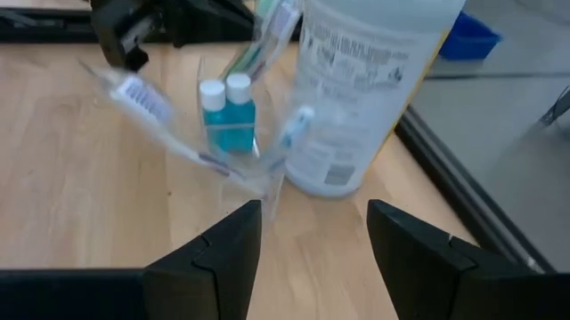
Question: Is the gripper going to be short of the white cap near (212,88) even after moving 30 cm in the direction it points? Reply YES or NO.
Answer: NO

Question: Where does the white cap near (212,88) sit, left or right, with respect to the gripper?
Answer: Left

Question: Gripper-frame vertical error to the white cap near (212,88)?
Answer: 2.7 cm up

